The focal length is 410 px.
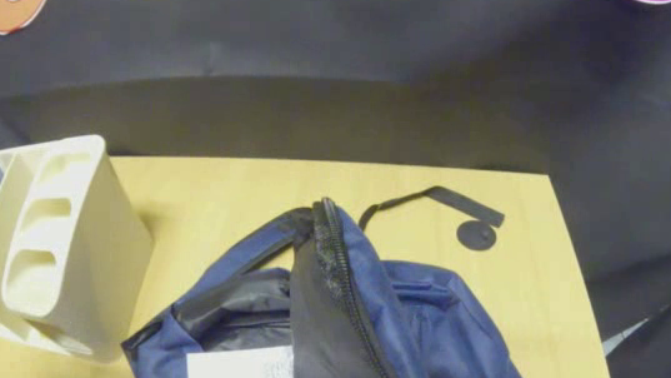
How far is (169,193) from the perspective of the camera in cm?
66.4

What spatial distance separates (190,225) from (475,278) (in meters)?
0.422

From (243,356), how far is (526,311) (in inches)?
13.41

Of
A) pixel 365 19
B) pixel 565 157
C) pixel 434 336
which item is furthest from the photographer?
pixel 565 157

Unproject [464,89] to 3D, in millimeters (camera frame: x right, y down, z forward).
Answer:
(165, -156, 521)

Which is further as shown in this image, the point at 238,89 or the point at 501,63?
the point at 238,89

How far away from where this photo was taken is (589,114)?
50.2cm

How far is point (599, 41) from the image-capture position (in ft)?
1.341

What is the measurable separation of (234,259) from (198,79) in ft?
0.992

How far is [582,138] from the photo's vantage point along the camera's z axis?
538 mm

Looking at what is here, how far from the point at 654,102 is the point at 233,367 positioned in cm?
65.2

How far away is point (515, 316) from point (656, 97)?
0.397 meters

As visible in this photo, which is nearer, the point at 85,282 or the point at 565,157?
the point at 85,282

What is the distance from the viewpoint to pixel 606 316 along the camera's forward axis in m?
0.723

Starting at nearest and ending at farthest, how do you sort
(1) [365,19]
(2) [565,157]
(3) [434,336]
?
(3) [434,336] → (1) [365,19] → (2) [565,157]

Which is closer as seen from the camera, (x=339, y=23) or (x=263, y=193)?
(x=339, y=23)

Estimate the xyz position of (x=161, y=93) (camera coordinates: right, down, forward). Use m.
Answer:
(-0.285, -0.181, 0.612)

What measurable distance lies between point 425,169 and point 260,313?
0.372 metres

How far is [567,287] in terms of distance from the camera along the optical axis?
462mm

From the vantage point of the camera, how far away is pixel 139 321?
481 millimetres

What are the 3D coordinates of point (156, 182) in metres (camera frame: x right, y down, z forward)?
(-0.322, -0.025, 0.692)

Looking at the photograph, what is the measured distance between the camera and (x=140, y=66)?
0.582 m

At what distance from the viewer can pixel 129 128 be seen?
2.274ft
